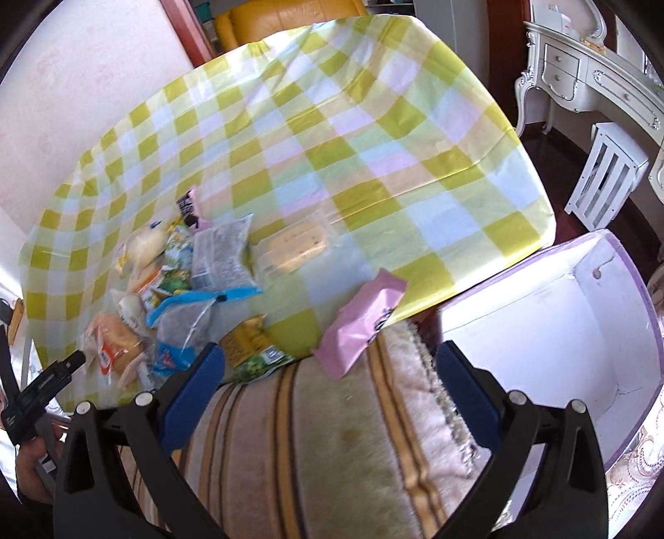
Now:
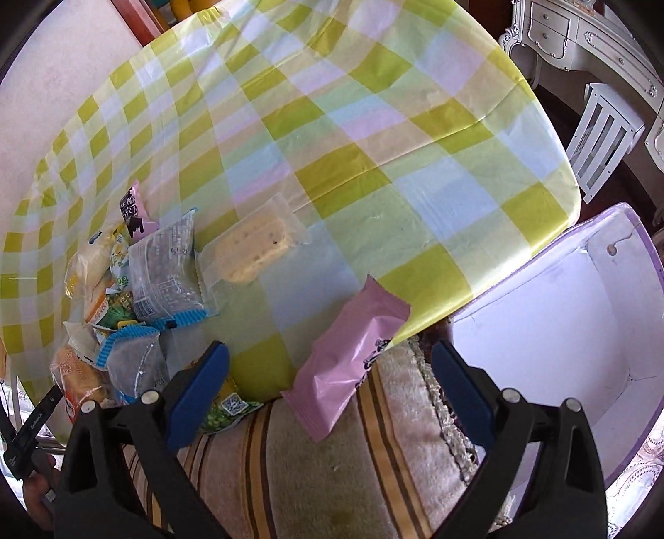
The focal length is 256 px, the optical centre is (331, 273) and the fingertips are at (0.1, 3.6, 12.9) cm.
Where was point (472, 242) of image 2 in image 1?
[459, 252]
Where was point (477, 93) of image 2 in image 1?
[474, 142]
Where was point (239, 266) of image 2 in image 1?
[287, 256]
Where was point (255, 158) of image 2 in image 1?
[299, 182]
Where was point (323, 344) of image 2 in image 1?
[345, 312]
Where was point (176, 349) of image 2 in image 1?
[221, 318]
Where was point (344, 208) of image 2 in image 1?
[367, 225]
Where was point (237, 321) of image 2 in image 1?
[278, 299]
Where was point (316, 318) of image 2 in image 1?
[341, 297]
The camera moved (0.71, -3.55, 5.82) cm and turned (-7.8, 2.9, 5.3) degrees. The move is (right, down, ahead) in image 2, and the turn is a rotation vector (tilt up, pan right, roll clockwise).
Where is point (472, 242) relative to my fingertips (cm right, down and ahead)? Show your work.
In image 1: (459, 252)
Lens distortion: noticeable, but triangulation still works here
Without the rotation = (459, 252) rotated by (7.8, -2.9, -5.3) degrees = (442, 206)
Disparity in y = 206 - 242 = -36 px
Pixels from centre = 206 - 273 = -67 px
Depth = (focal length * move down - pixels from centre * move ahead) / disparity = (256 * (-3.55) - (-67) * 5.82) / (-36) = (-908.8 - (-389.94)) / (-36) = -518.86 / (-36) = 14.4 cm
Right of the camera ≈ 9.0 cm
Down from the camera ≈ -2.0 cm
From the fingertips = (right, down, depth) - fingertips = (9.0, -2.0, 14.4) - (0.1, 3.6, 12.9) = (8.9, -5.6, 1.5) cm
Between the fingers? no
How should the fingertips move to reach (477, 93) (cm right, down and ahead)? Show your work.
In image 1: (474, 142)
Lens distortion: too large to triangulate
Depth by eye ≈ 16.0 cm
Right of the camera ≈ 13.2 cm
Down from the camera ≈ -16.2 cm
From the fingertips = (right, down, depth) - fingertips = (13.2, -16.2, 16.0) - (0.1, 3.6, 12.9) = (13.1, -19.8, 3.1) cm
Between the fingers? no
